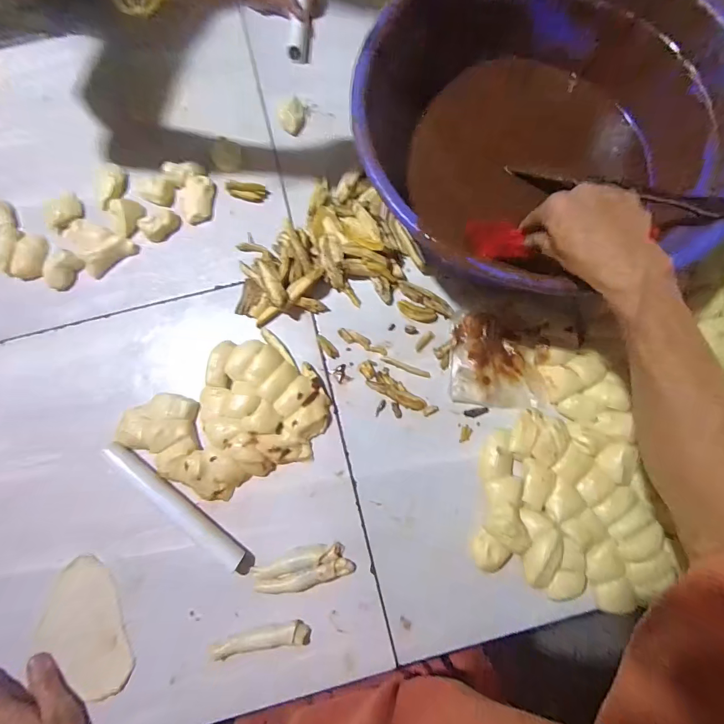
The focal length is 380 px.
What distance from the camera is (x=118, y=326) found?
0.50m

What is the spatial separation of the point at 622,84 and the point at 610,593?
0.63m

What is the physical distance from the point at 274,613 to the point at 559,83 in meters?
0.78

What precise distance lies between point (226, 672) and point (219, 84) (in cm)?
80.1

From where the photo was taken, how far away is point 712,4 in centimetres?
40.9

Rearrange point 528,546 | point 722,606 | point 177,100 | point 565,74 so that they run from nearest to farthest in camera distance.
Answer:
point 722,606 → point 528,546 → point 565,74 → point 177,100

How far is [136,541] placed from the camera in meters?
0.44

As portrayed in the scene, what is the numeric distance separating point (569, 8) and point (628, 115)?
15.1 centimetres

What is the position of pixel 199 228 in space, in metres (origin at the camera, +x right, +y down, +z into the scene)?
(-0.232, -0.191, 0.535)

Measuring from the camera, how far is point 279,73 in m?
0.58

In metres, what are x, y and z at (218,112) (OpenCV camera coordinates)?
(-0.222, -0.386, 0.580)

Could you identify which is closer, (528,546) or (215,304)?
(528,546)

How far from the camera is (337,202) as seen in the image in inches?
20.57

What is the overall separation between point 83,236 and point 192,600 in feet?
1.62

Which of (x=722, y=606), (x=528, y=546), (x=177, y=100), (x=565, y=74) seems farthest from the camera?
(x=177, y=100)

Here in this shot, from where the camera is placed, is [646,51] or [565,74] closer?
[646,51]

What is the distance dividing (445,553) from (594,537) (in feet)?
0.54

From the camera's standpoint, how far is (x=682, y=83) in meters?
0.45

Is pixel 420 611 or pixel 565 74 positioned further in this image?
pixel 565 74

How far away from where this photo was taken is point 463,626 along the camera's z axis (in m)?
0.43

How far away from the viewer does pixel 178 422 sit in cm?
46.4

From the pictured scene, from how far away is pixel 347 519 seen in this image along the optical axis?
1.480ft

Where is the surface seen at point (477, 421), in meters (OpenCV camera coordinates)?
(0.145, 0.075, 0.472)
